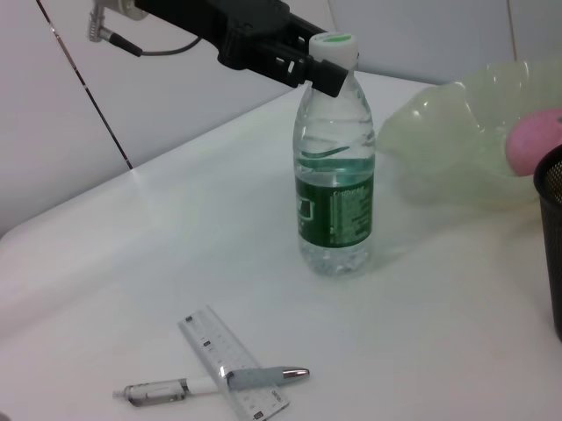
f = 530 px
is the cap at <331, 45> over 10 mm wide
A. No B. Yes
B. Yes

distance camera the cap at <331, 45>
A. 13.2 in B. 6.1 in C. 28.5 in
A. 13.2 in

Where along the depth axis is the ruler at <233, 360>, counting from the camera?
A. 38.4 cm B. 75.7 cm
A. 38.4 cm

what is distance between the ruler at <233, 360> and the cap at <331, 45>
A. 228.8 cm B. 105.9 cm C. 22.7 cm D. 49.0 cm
C. 22.7 cm

